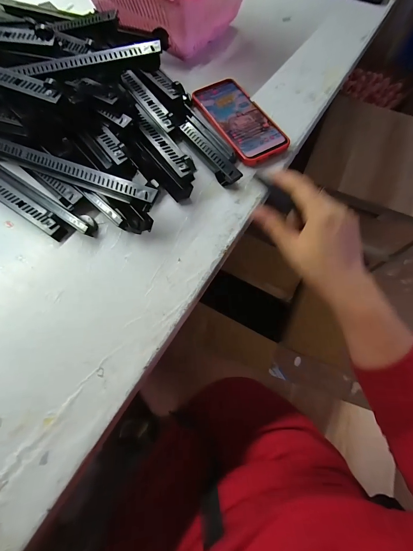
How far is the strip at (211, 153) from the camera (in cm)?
36.9
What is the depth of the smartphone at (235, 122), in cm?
39.5
